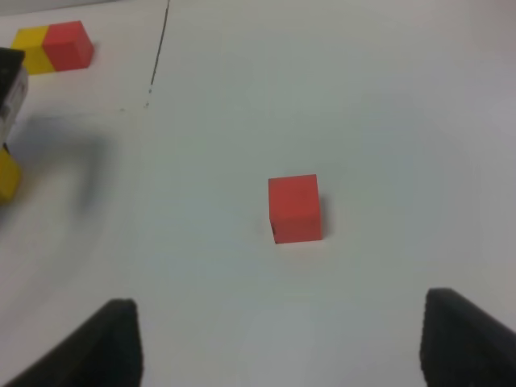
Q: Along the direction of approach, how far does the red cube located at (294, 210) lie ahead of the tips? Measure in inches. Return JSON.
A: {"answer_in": 9.2}
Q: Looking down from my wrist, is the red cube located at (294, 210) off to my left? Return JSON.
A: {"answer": false}
